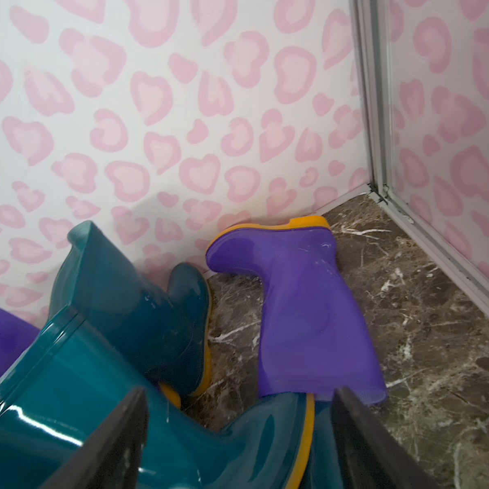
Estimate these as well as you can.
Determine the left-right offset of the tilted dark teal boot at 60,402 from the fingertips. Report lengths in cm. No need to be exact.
15 cm to the left.

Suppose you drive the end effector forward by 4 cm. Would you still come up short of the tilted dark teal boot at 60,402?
Yes.

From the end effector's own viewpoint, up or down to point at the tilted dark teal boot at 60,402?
Down.

